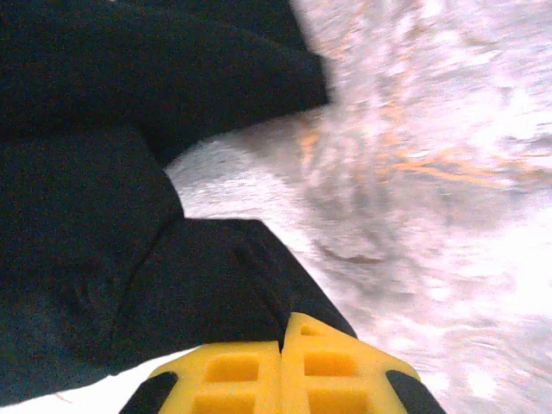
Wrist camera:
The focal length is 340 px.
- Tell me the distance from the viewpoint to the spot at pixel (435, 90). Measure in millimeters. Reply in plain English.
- Somewhere near 184 millimeters.
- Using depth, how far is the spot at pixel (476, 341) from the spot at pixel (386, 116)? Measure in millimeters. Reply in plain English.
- Roughly 135 millimeters.
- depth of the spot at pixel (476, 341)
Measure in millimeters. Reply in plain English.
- Looks like 185 millimeters.
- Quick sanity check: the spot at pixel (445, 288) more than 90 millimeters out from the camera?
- Yep
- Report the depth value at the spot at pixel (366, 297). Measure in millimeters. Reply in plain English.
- Roughly 198 millimeters from the viewpoint.
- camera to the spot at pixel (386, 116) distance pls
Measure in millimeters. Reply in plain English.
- The camera is 190 millimeters from the spot at pixel (386, 116).
